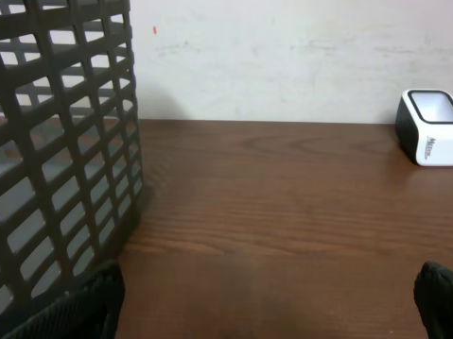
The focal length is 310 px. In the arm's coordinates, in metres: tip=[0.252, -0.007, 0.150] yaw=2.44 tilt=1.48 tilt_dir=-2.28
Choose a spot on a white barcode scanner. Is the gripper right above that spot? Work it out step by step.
White barcode scanner: at (434, 129)
Going straight down, the gripper lands: below the picture
Error right in the picture ≈ 0.245 m
Error up in the picture ≈ 0.343 m
Picture right, in the arm's axes = (cos(yaw), sin(yaw)) = (cos(2.44), sin(2.44)) = (-0.764, 0.645)
Picture up, in the arm's axes = (-sin(yaw), cos(yaw)) = (-0.645, -0.764)
Move = error right · picture right + error up · picture up = 0.245 · (-0.764, 0.645) + 0.343 · (-0.645, -0.764) = (-0.408, -0.104) m
New position = tip + move = (0.252, -0.007) + (-0.408, -0.104) = (-0.156, -0.111) m
Distance to move = √((-0.408)² + (-0.104)²) = 0.421 m
Lined up (within 0.02 m)? 0.421 ≥ 0.02, so no
